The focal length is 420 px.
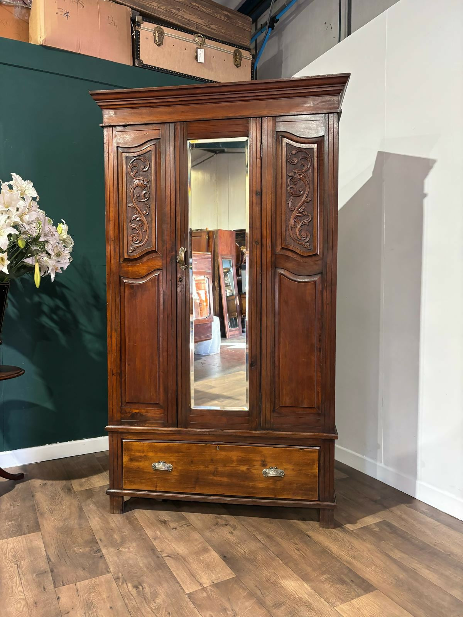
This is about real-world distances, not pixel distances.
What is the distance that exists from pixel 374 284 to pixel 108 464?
1863 mm

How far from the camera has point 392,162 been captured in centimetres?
228

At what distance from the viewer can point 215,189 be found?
1971 millimetres

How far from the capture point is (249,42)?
3104mm

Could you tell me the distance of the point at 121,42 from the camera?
2717mm

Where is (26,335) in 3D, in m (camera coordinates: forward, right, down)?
(2.61, -1.26, 0.17)

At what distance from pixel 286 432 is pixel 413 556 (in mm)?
690

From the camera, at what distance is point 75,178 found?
271 cm

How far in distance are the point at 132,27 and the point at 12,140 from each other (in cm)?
107

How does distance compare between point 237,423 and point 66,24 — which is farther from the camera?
point 66,24

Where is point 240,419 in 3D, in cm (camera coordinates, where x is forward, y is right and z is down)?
(200, 4, 52)

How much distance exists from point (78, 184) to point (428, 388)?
2.38m

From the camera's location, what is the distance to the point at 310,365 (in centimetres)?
196

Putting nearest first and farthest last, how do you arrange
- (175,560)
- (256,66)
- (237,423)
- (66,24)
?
(175,560) → (237,423) → (66,24) → (256,66)

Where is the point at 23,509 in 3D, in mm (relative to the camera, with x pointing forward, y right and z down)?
(2096, -1026, 995)

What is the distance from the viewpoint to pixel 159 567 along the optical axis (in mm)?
1654

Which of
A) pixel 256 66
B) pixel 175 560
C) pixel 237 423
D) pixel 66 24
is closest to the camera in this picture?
pixel 175 560

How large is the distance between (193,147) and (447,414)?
5.74ft

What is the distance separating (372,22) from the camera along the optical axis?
2346 mm

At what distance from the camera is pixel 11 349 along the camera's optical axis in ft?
8.45

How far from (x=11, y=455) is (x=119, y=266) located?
4.77 ft

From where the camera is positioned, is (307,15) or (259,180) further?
(307,15)

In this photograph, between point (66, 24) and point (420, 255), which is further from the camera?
point (66, 24)
